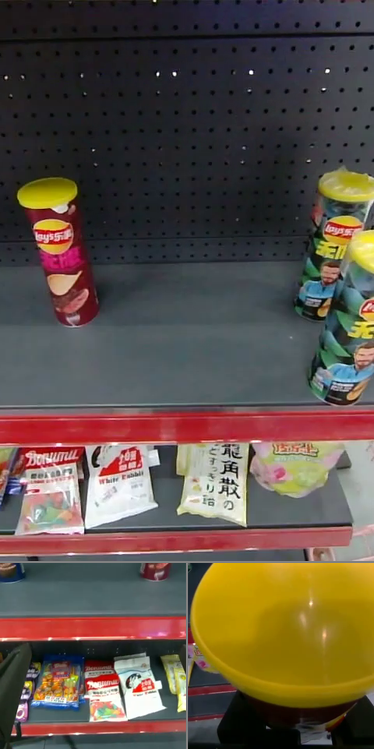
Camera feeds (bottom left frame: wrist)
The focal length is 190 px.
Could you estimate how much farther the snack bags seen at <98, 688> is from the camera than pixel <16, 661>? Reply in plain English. 0.558 m behind.
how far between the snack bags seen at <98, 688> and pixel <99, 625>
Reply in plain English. roughly 0.366 m
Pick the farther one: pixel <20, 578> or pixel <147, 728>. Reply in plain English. Pixel <147, 728> is farther.
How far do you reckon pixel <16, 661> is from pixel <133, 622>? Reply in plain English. approx 0.266 m
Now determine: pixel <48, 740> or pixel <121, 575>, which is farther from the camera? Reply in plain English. Pixel <48, 740> is more distant.
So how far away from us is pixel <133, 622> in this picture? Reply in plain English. Pixel <133, 622> sits about 0.338 m away.
